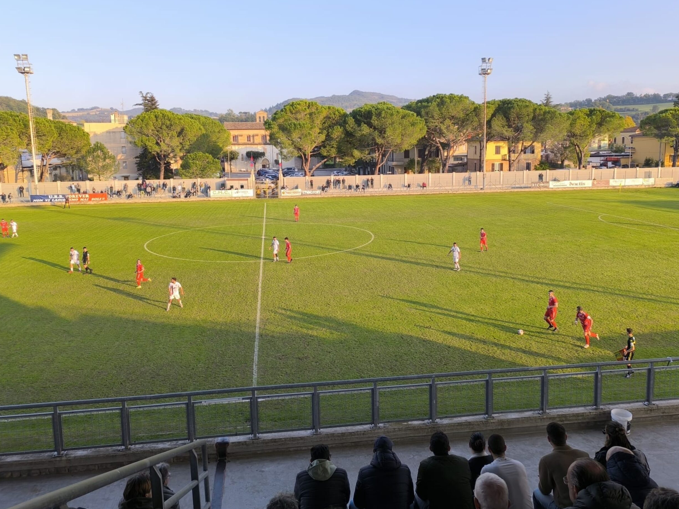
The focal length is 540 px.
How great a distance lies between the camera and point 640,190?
213ft

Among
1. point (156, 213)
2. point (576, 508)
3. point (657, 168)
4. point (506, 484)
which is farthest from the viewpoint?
point (657, 168)

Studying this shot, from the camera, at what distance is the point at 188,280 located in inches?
938

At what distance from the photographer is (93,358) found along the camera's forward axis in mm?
15087

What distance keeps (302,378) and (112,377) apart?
485 centimetres

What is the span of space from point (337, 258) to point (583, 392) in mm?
17316

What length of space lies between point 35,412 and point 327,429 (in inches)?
269

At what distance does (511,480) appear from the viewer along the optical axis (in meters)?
5.58

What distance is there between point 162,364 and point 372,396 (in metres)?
7.18

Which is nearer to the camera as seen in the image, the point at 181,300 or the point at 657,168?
the point at 181,300

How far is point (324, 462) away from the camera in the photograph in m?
5.72

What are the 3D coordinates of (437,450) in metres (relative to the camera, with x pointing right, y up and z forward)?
(1.08, -2.15, 5.91)

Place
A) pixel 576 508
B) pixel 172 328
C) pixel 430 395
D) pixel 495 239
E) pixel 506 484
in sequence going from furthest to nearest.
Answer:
pixel 495 239 > pixel 172 328 > pixel 430 395 > pixel 506 484 > pixel 576 508

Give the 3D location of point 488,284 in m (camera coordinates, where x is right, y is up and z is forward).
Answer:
(6.03, -1.21, 21.71)

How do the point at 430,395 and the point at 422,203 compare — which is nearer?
the point at 430,395

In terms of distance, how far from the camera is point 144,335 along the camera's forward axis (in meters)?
16.9

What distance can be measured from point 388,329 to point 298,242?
1648 centimetres

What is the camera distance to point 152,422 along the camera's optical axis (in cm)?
1089

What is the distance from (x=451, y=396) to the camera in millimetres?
11630

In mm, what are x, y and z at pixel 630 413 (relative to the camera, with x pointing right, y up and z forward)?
(4940, -2703, 9091)

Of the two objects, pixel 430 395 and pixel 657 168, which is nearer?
pixel 430 395

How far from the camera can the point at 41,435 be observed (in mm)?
10456

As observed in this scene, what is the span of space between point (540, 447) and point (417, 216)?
35.0m
